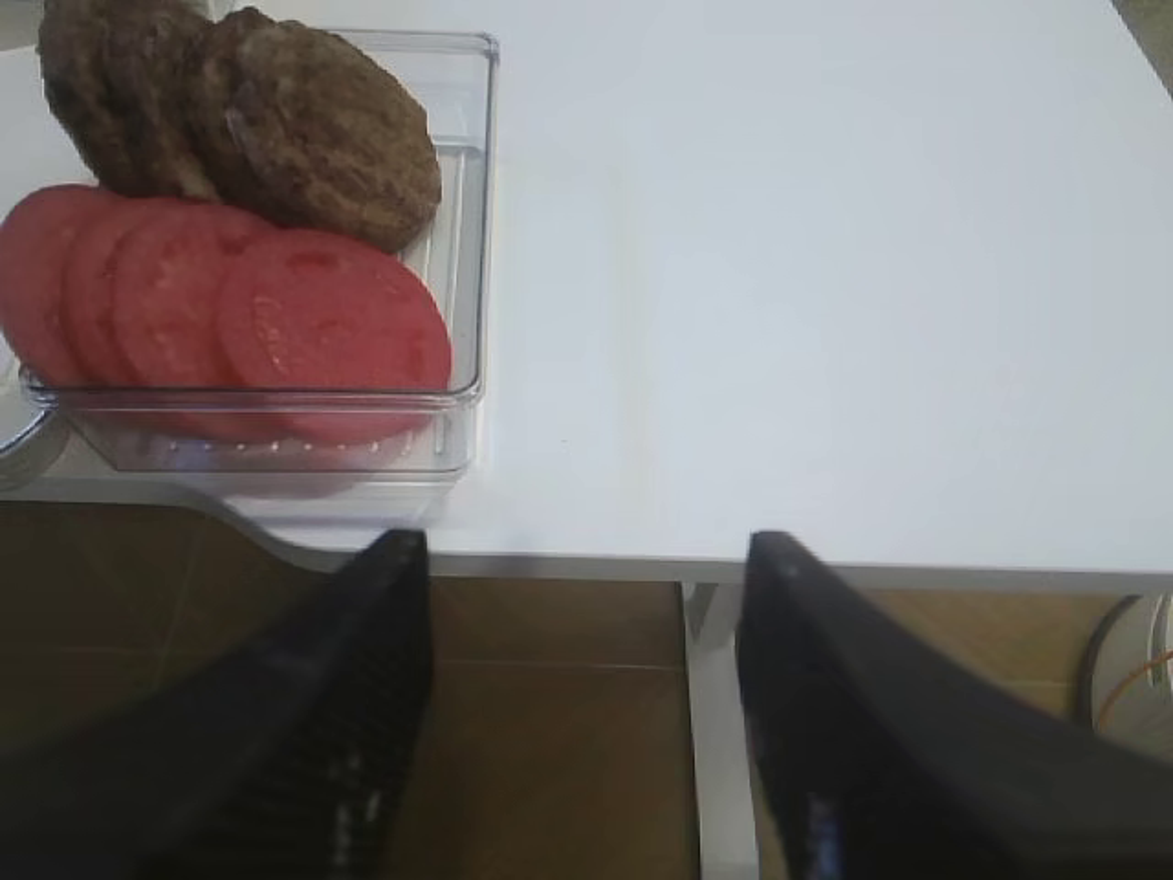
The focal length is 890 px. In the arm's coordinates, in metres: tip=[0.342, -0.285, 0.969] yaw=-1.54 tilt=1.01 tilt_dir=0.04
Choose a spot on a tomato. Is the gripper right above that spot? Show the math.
Tomato: at (222, 301)
Spot straight below the gripper: (588, 829)
Gap right in the image: about -0.112 m
Gap up in the image: about 0.138 m
Image right, in the arm's axes = (cos(yaw), sin(yaw)) = (cos(-1.54), sin(-1.54)) = (0.031, -1.000)
Image up, in the arm's axes = (-sin(yaw), cos(yaw)) = (1.000, 0.031)
Move = gap right * image right + gap up * image up = -0.112 * (0.031, -1.000) + 0.138 * (1.000, 0.031) = (0.135, 0.116) m
Goal = tip + move = (0.342, -0.285) + (0.135, 0.116) = (0.477, -0.169) m
Distance to move = sqrt(0.135^2 + 0.116^2) = 0.178 m
Lined up (within 0.02 m)? 0.178 >= 0.02, so no
